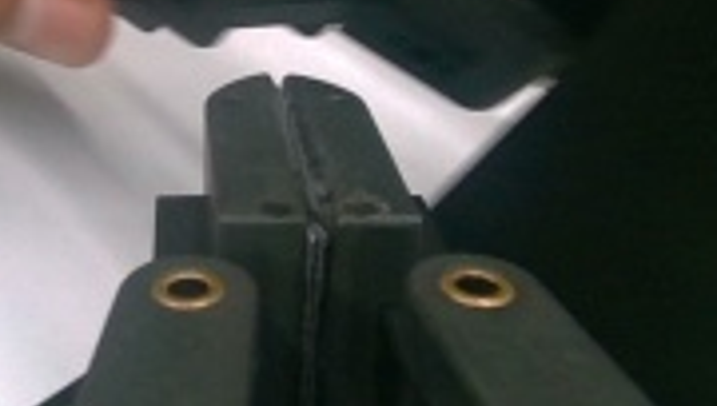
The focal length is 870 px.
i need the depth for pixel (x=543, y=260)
About 9.6 centimeters.
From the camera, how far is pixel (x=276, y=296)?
About 8.0 centimeters.
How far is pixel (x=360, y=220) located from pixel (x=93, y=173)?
About 14.9 centimeters.
